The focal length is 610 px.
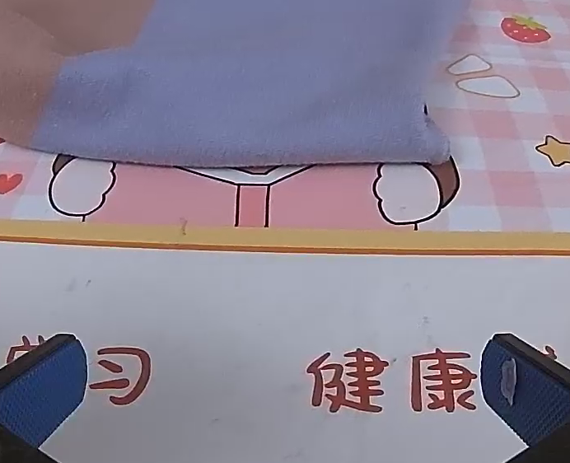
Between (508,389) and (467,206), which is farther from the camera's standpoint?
(467,206)

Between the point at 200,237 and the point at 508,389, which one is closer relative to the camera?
the point at 508,389

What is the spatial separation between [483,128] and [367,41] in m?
0.083

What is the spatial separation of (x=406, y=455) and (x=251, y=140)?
6.34 inches

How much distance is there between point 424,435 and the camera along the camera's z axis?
0.683ft

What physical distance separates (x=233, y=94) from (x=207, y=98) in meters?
0.013

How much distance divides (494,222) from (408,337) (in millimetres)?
79

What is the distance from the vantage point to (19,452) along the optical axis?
68 mm

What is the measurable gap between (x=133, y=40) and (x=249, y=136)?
0.352 ft

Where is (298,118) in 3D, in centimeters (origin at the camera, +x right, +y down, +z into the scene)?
(0.7, -5.5, 29.6)

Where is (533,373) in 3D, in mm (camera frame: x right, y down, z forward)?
(46, 27, 105)

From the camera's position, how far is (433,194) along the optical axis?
0.952 feet

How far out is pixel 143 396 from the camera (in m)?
0.219

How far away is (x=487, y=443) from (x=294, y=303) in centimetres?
9.4

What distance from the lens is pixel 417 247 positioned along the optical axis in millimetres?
267

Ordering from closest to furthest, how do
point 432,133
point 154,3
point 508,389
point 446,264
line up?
point 508,389
point 446,264
point 432,133
point 154,3

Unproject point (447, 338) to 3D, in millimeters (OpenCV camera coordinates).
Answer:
(64, 43, 236)

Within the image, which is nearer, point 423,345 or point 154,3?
point 423,345

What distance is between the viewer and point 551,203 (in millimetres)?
287

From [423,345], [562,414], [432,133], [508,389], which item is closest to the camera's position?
[562,414]

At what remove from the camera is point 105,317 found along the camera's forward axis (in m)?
0.242

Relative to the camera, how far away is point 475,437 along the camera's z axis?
0.206 metres

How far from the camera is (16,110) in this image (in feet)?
0.960
